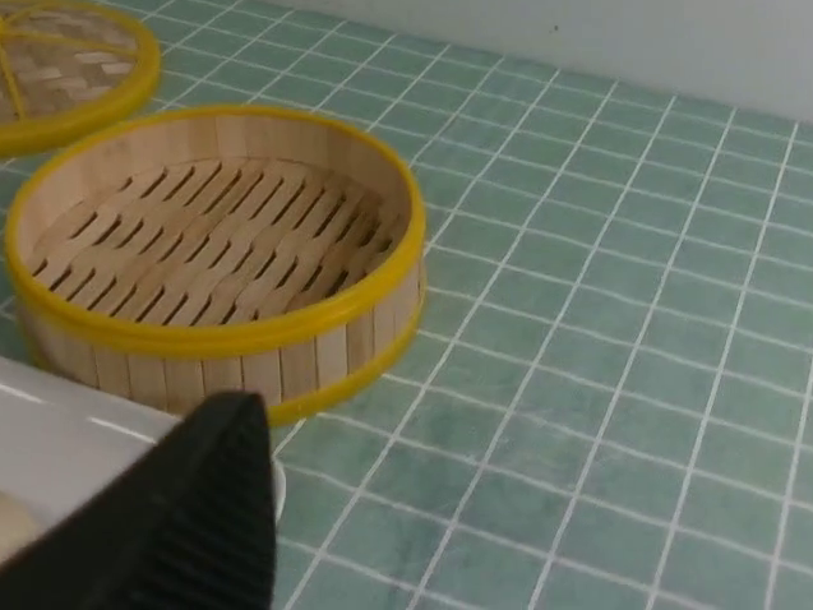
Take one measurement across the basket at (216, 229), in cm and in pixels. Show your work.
Real size ≈ 21.9 cm
Opposite edges: (3, 241), (423, 278)
Size in pixels = sqrt((423 - 3)^2 + (278 - 241)^2) = 422 px
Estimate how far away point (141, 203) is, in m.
0.707
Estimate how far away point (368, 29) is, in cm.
98.6
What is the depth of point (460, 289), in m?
0.696
